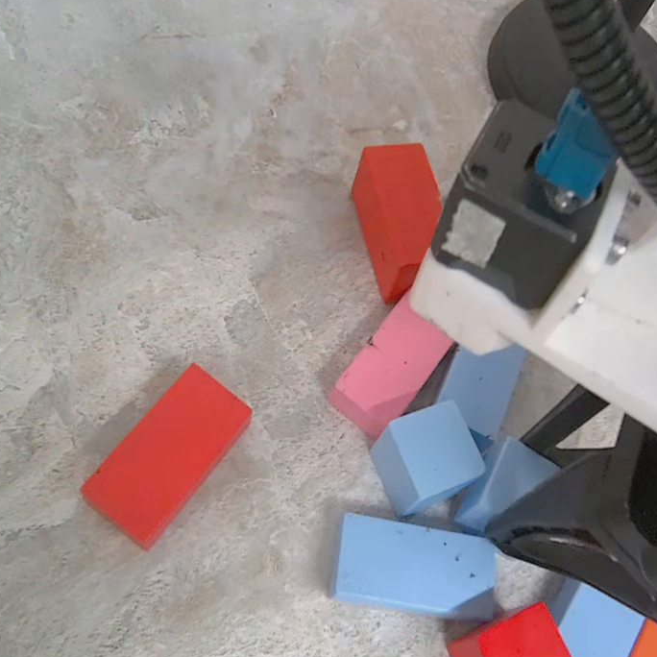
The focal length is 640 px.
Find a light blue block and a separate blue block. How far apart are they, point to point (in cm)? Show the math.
Light blue block: pixel (401, 565), depth ≈ 22.9 cm
Separate blue block: pixel (426, 461), depth ≈ 23.0 cm
Difference in the image plane ≈ 3.5 cm
Depth difference = 23.0 − 22.9 = 0.1 cm
Distance = √(difference in the image plane² + depth difference²) = √(3.5² + 0.1²) = 3.5 cm
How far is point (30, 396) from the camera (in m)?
0.236
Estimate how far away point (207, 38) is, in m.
0.316
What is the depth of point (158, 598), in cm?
22.0
